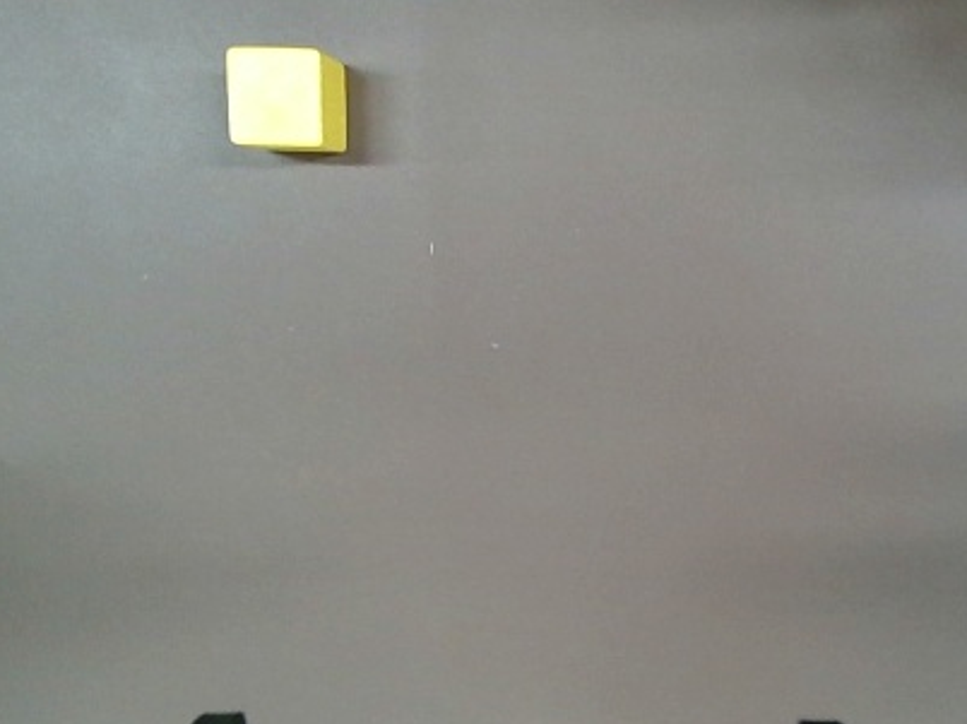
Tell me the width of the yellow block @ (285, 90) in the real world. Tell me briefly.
Measured across, the yellow block @ (285, 90) comes to 6.0 centimetres.
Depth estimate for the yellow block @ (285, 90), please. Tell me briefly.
In this image, the depth of the yellow block @ (285, 90) is roughly 48.4 centimetres.
